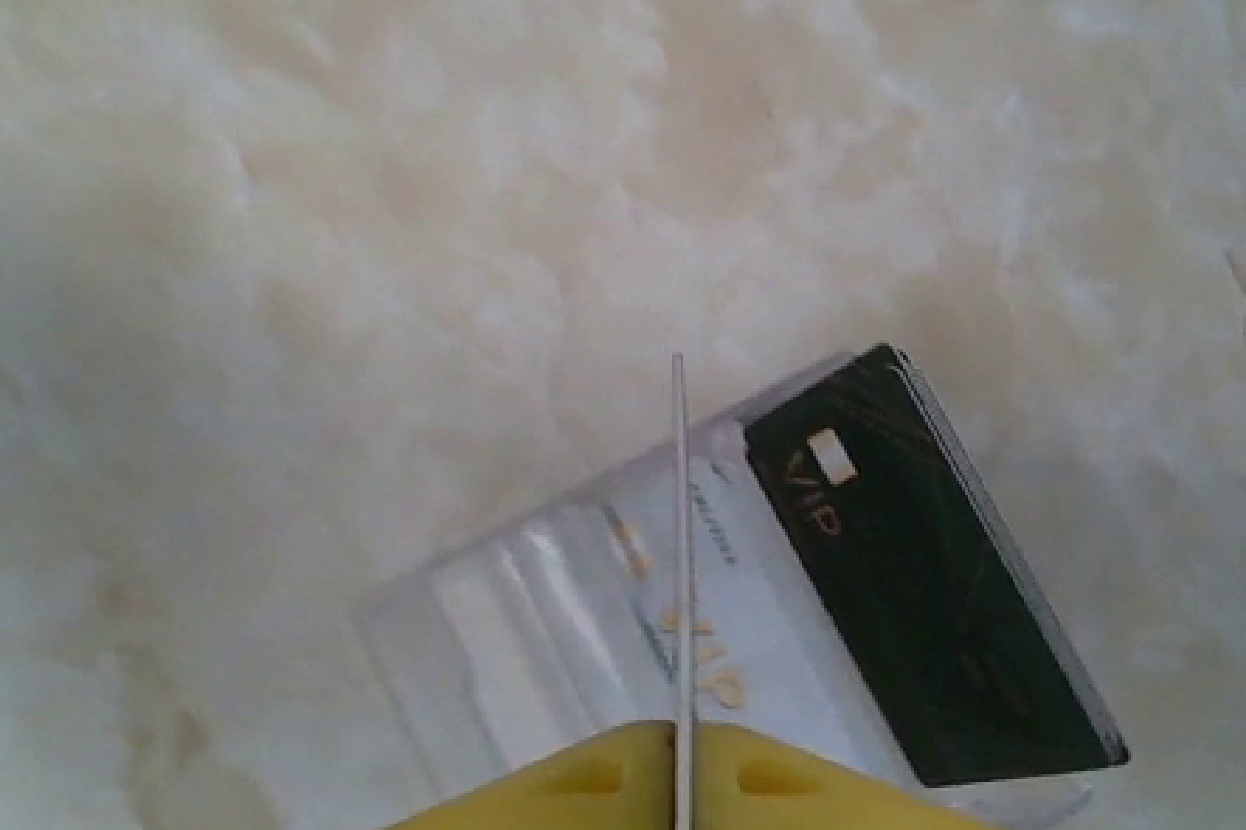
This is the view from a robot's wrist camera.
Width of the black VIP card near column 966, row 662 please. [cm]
3.8
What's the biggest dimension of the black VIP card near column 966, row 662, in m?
0.087
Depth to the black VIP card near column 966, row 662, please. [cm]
21.9
